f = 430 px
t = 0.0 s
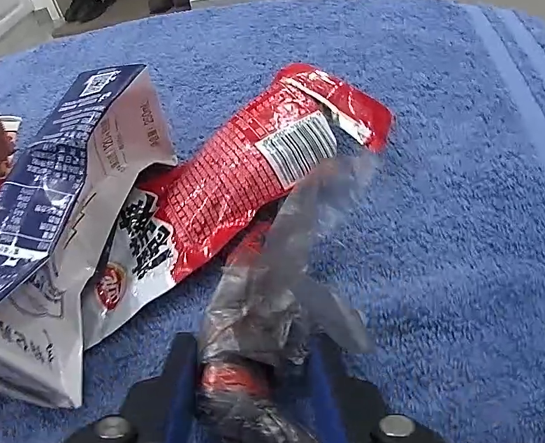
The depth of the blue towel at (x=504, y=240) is thirteen centimetres.
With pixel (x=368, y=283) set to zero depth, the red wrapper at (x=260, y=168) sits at two centimetres.
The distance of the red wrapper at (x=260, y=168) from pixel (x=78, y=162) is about six centimetres.
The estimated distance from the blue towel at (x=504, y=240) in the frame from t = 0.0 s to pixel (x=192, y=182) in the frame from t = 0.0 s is eleven centimetres.
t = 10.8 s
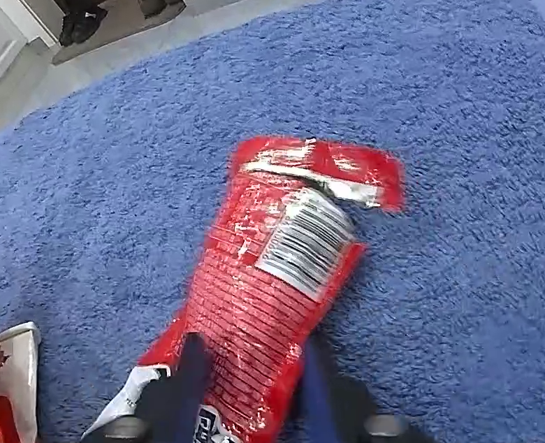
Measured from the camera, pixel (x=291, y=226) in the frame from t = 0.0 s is thirteen centimetres away.
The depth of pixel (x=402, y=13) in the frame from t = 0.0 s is twenty-five centimetres.
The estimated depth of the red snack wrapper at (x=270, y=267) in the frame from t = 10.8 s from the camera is twelve centimetres.
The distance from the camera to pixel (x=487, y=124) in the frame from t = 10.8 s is fourteen centimetres.
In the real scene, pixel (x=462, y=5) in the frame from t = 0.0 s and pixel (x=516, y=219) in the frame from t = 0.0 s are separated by nineteen centimetres, point to point.
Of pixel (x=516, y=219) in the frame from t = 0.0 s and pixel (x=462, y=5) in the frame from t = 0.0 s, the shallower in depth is pixel (x=516, y=219) in the frame from t = 0.0 s.
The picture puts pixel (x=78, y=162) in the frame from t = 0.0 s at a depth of thirteen centimetres.
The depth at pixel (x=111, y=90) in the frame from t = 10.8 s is twenty-six centimetres.
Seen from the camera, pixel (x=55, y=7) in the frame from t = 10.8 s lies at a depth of one hundred ninety-four centimetres.
